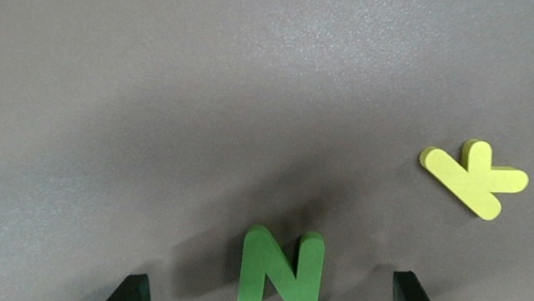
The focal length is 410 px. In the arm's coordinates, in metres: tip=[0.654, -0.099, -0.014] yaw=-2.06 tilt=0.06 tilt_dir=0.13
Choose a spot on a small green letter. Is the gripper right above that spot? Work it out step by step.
Small green letter: pixel (298, 287)
Going straight down, the gripper lands at: (272, 279)
Gap right in the picture ≈ 0.011 m
Gap up in the picture ≈ 0.003 m
Picture right, in the arm's axes = (cos(yaw), sin(yaw)) = (cos(-2.06), sin(-2.06)) = (-0.470, -0.883)
Picture up, in the arm's axes = (-sin(yaw), cos(yaw)) = (0.883, -0.470)
Move = gap right · picture right + gap up · picture up = 0.011 · (-0.470, -0.883) + 0.003 · (0.883, -0.470) = (-0.003, -0.011) m
Goal = tip + move = (0.654, -0.099) + (-0.003, -0.011) = (0.651, -0.110) m
Length of the move = √((-0.003)² + (-0.011)²) = 0.011 m
Lined up (within 0.02 m)? 0.011 < 0.02, so yes
